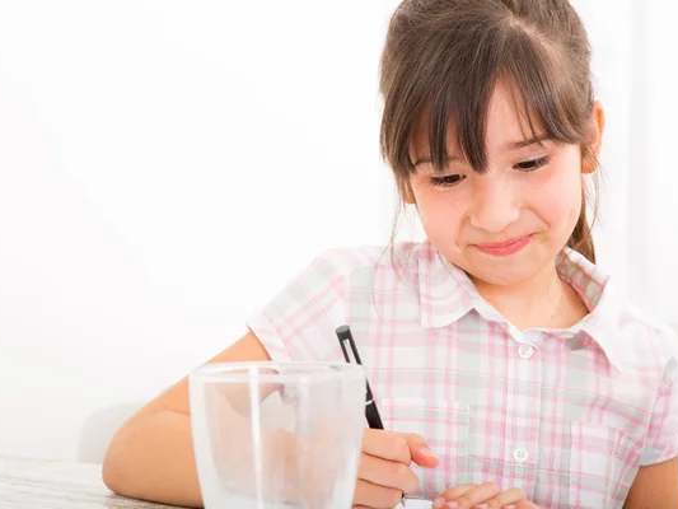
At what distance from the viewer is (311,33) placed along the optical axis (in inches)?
58.8

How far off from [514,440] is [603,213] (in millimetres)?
714

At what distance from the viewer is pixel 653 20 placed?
1.47 metres

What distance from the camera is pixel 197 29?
1248 mm

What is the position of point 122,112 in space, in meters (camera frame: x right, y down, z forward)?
(-0.27, -0.18, 1.11)

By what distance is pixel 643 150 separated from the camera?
1.49 m

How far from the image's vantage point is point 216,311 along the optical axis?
1.29 m

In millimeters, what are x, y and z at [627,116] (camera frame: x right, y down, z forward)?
(477, -228, 1490)

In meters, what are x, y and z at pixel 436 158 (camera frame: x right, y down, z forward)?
(0.09, -0.08, 0.78)

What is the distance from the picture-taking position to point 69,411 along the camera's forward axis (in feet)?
3.46

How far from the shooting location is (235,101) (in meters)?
1.32

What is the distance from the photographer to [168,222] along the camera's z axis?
3.91 ft

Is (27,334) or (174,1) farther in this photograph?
(174,1)

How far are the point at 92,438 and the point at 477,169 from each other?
1.99ft

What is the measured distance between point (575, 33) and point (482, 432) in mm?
422

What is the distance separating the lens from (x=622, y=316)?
3.15ft

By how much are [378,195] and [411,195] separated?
0.74 m

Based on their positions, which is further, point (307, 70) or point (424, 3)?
point (307, 70)

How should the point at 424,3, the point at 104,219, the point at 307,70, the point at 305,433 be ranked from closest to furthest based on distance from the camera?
1. the point at 305,433
2. the point at 424,3
3. the point at 104,219
4. the point at 307,70

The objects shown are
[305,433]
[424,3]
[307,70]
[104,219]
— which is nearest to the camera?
[305,433]

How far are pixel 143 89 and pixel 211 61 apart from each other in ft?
0.52

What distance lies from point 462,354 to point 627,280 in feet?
2.25

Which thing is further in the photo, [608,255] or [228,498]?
[608,255]
